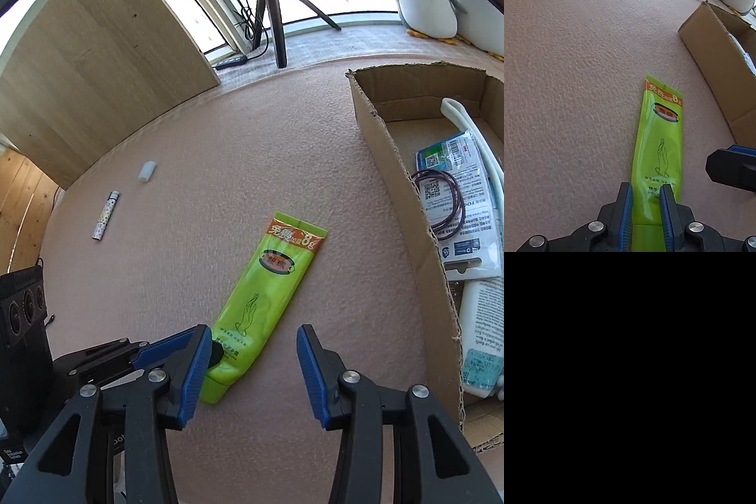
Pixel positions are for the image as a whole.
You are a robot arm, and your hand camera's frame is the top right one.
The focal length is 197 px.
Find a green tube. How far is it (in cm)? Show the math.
Location: (659, 143)
Opposite edges: (632, 163), (682, 168)
Apparent size = sqrt((682 - 632)^2 + (168 - 163)^2) = 50 px
Physical size ≈ 3.9 cm
Depth = focal length * physical size / apparent size = 197 * 3.9 / 50 = 15.4 cm
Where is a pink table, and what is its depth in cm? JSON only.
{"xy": [517, 111], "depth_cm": 12.1}
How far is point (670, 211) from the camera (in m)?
0.089
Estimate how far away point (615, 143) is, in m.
0.150
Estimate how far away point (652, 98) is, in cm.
17.4
